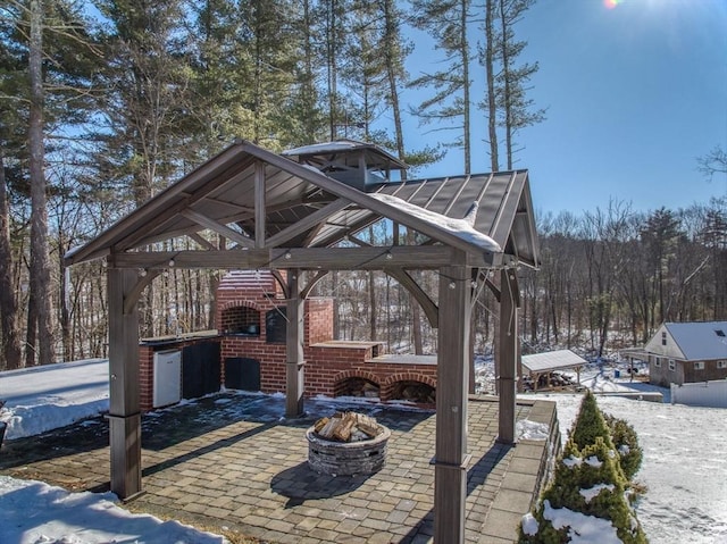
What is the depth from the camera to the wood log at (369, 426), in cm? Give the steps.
Edges: (357, 414), (380, 433)
Physical span parallel to the image plane ≈ 34.7 cm
Span in pixels = sqrt((380 - 357)^2 + (433 - 414)^2) = 30 px
Focal length ≈ 470 px
Distance from the camera = focal length * physical span / span in pixels = 470 * 34.7 / 30 = 543.6 cm
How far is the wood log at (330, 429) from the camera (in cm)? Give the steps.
Edges: (339, 418), (322, 437)
Physical span parallel to the image plane ≈ 29.5 cm
Span in pixels = sqrt((339 - 322)^2 + (437 - 418)^2) = 25 px
Distance from the camera = focal length * physical span / span in pixels = 470 * 29.5 / 25 = 554.6 cm
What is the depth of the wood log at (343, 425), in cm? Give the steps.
Edges: (350, 412), (340, 441)
Physical span parallel to the image plane ≈ 34.7 cm
Span in pixels = sqrt((350 - 340)^2 + (441 - 412)^2) = 31 px
Distance from the camera = focal length * physical span / span in pixels = 470 * 34.7 / 31 = 526.1 cm
